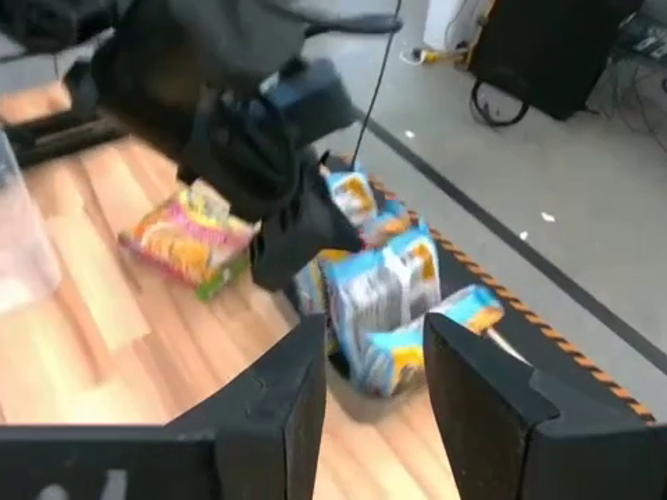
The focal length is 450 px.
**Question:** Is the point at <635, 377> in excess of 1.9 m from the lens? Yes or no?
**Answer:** no

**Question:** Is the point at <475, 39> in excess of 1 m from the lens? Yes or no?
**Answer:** yes

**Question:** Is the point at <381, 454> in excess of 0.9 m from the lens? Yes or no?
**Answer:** no

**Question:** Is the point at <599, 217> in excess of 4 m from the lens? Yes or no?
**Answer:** no

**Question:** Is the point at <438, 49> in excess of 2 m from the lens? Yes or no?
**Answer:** yes

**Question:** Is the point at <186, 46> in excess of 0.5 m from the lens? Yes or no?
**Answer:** no

